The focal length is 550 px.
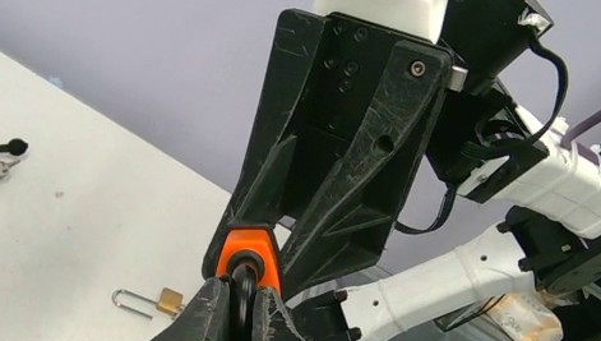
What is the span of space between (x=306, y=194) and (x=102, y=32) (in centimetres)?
65.9

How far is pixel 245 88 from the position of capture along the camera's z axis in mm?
824

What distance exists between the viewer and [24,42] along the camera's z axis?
842 millimetres

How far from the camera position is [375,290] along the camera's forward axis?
59.1 centimetres

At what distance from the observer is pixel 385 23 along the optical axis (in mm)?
248

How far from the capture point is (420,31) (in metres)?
0.244

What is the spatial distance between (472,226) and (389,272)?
0.160 metres

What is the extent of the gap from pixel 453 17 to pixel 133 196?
55.9cm

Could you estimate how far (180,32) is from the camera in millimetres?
795

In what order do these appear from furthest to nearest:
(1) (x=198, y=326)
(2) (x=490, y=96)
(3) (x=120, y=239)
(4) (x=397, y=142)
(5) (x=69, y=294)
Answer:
(3) (x=120, y=239)
(5) (x=69, y=294)
(2) (x=490, y=96)
(4) (x=397, y=142)
(1) (x=198, y=326)

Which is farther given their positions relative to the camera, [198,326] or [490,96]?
[490,96]

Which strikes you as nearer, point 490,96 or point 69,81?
point 490,96

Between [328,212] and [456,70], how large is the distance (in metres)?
0.084

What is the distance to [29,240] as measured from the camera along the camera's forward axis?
61.7 cm

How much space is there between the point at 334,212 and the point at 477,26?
0.456 feet

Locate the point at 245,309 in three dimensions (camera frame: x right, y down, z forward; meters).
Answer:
(-0.014, 0.036, 0.138)

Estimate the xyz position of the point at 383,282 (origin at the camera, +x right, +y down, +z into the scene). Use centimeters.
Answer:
(8.9, 12.2, 59.4)

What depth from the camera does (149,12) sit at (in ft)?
2.577

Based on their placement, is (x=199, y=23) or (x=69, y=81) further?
(x=69, y=81)

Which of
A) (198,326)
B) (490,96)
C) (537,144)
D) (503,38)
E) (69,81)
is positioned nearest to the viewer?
(198,326)

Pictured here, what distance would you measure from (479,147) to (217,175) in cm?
61.7

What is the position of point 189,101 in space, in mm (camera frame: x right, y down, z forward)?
(-170, -104, 849)

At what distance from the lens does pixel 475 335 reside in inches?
37.97
